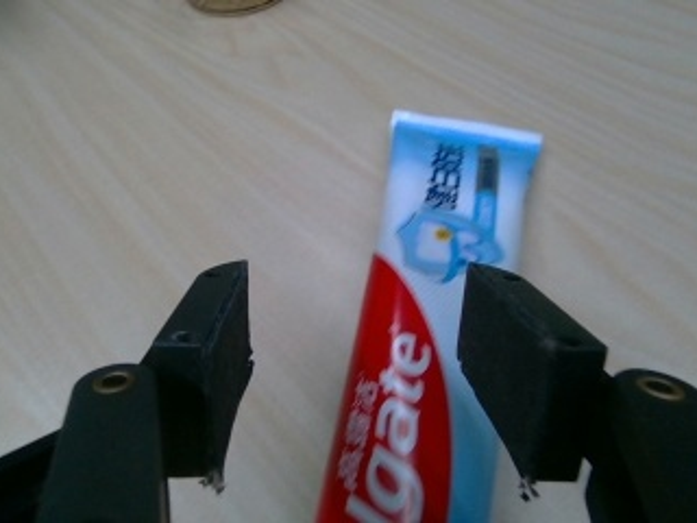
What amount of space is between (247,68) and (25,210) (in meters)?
0.125

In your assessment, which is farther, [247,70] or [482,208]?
[247,70]

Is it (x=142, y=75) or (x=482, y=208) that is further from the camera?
(x=142, y=75)

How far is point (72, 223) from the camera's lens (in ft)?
0.616

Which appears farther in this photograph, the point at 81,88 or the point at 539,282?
the point at 81,88

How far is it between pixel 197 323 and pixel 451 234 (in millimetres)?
97

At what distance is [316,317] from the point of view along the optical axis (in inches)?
6.38

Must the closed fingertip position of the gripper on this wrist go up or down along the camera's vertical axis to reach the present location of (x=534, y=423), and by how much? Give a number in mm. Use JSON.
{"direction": "down", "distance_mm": 19}

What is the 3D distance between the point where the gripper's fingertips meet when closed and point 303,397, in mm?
52

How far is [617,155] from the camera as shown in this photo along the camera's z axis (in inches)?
7.74

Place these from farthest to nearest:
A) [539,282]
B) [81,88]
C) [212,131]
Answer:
[81,88]
[212,131]
[539,282]

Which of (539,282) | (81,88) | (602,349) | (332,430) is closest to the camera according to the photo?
(602,349)

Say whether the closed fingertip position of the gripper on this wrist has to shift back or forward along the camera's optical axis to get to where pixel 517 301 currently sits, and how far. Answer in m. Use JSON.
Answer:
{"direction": "back", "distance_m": 0.028}

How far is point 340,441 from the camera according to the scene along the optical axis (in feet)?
0.405

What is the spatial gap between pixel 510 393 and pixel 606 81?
192 millimetres

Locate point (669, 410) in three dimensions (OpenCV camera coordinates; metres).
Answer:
(0.041, 0.019, 0.064)

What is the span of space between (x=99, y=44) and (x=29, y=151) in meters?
0.084

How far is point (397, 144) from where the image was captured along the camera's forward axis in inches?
7.07

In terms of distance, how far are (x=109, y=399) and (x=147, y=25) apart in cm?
27.0

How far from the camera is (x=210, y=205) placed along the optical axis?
7.49 inches

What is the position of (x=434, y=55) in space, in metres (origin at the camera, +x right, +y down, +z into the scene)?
(0.041, -0.101, 0.235)

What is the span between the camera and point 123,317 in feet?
0.538

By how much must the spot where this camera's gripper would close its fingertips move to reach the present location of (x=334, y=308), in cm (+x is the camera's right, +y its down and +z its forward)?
(-0.4, 1.0, 5.1)

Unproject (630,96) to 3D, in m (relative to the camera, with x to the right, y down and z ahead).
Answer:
(0.121, -0.071, 0.214)

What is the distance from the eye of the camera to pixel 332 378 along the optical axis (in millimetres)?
150

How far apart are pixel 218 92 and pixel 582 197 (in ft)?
0.552

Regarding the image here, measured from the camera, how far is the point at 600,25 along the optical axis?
241mm
